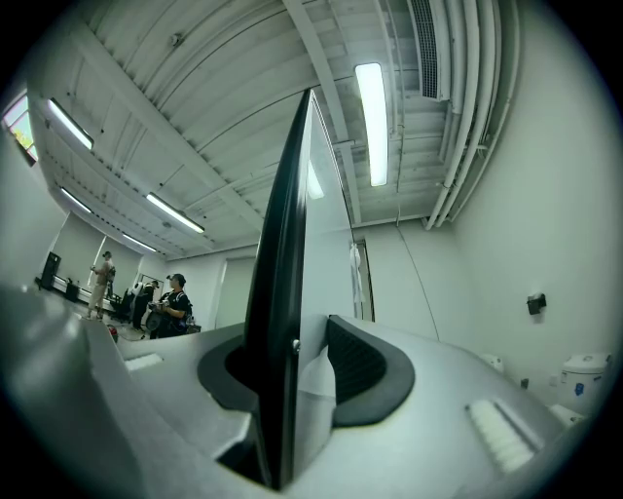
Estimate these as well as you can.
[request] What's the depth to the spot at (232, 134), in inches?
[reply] ~44.1 inches
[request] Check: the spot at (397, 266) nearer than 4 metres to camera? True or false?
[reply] true
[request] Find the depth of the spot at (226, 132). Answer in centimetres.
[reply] ~109.3 centimetres
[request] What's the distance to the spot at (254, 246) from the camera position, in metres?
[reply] ~3.017 metres
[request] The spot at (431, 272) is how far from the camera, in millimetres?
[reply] ~1600 millimetres
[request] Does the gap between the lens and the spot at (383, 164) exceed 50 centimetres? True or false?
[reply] true
